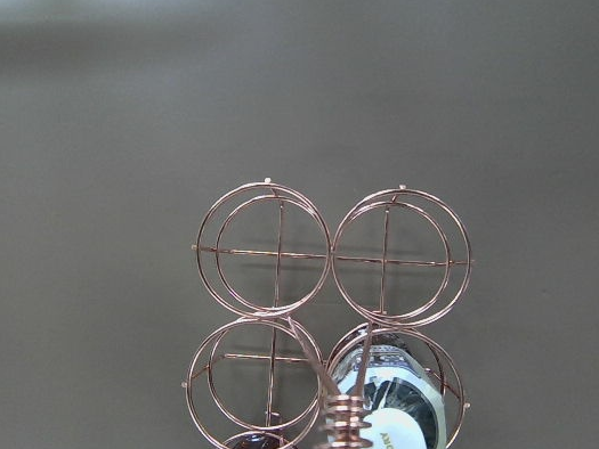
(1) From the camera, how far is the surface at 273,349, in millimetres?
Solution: approximately 449 mm
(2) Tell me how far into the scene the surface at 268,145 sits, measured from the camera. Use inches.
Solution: approximately 18.8 in
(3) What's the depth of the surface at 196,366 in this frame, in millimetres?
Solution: approximately 455 mm
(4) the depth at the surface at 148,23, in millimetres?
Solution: approximately 503 mm
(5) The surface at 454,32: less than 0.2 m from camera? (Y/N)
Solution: N
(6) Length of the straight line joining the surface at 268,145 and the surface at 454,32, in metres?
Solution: approximately 0.193 m
